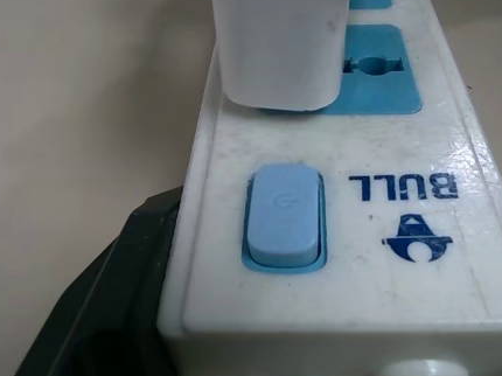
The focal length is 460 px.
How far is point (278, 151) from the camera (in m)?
0.086
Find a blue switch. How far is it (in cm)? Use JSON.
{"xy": [284, 232], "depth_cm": 7.1}
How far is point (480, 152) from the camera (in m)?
0.085
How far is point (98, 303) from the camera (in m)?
0.063
